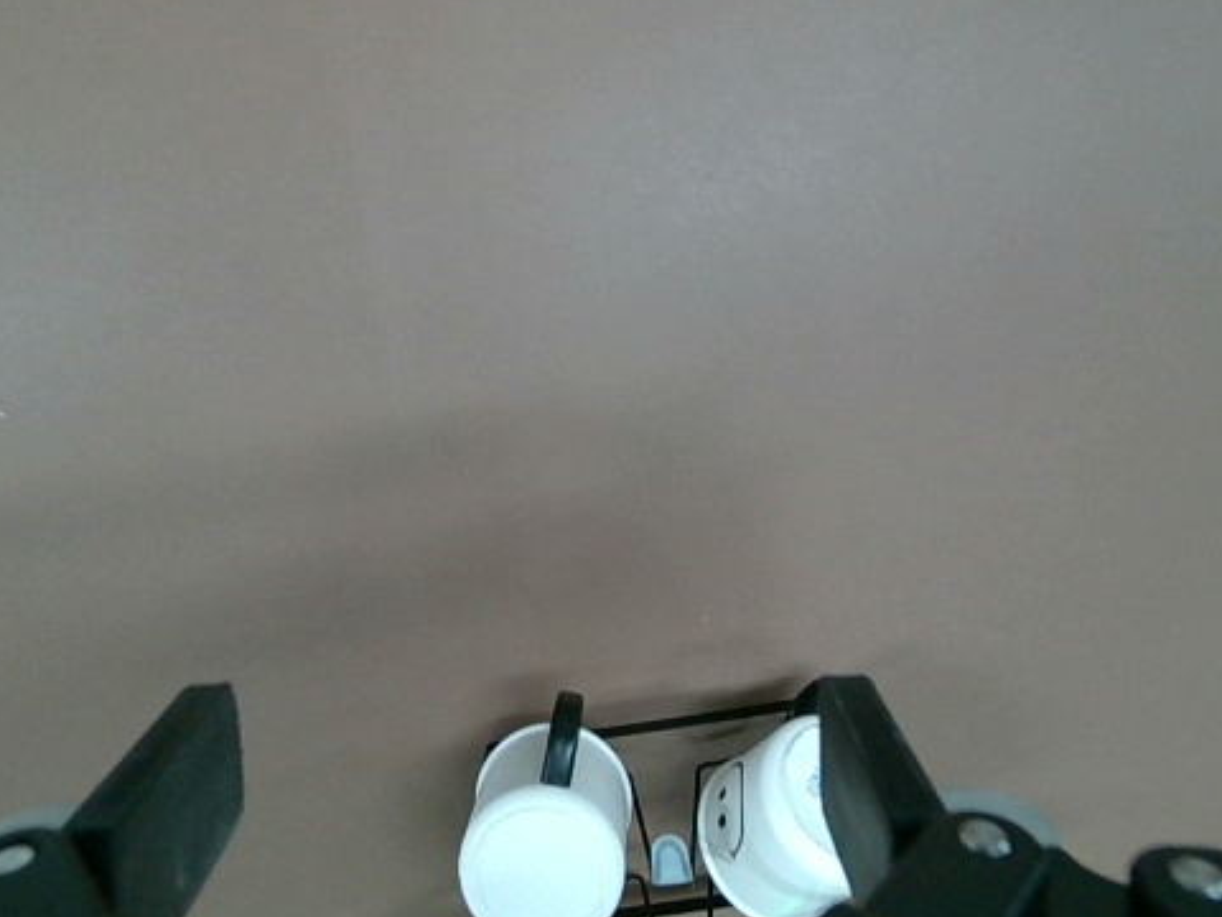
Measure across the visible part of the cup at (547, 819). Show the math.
Physical span ≈ 8.4 cm
Endpoints: (474, 812), (626, 828)
Apparent span = √((626 - 474)² + (828 - 812)²) = 153 px
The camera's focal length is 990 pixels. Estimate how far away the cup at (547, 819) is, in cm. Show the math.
Distance from the camera = focal length × physical span / apparent span = 990 × 8.4 / 153 = 54.4 cm
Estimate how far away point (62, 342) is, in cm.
63.8
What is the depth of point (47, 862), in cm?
10.3
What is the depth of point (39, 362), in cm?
63.9
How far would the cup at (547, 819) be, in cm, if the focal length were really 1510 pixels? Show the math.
Distance from the camera = focal length × physical span / apparent span = 1510 × 8.4 / 153 = 82.9 cm
